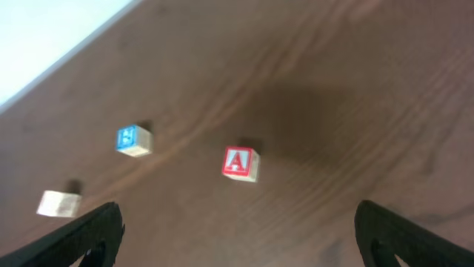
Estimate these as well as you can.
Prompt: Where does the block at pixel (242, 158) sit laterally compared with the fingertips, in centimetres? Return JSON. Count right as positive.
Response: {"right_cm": 0.7}

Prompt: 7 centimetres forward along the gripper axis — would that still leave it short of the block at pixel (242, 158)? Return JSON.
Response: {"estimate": true}

